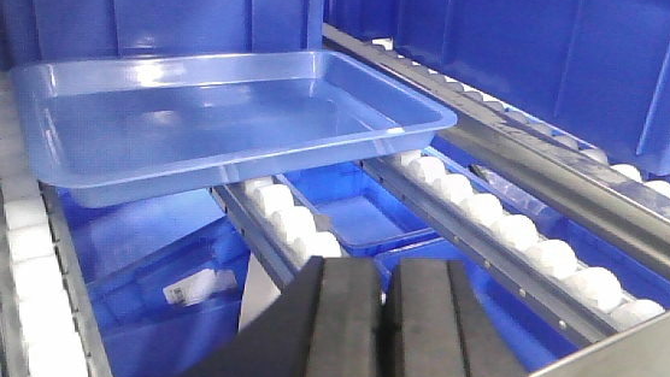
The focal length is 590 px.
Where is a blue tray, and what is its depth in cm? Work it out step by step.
Pixel: (122, 130)
Endpoints: (26, 136), (454, 117)
Apparent span = √((454 - 26)² + (136 - 117)²) = 428 px
Real span ≈ 35.8 cm
Distance from the camera = focal length × real span / apparent span = 590 × 35.8 / 428 = 49.4 cm
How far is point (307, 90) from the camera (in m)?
0.646
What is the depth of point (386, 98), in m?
0.605
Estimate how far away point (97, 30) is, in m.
0.558
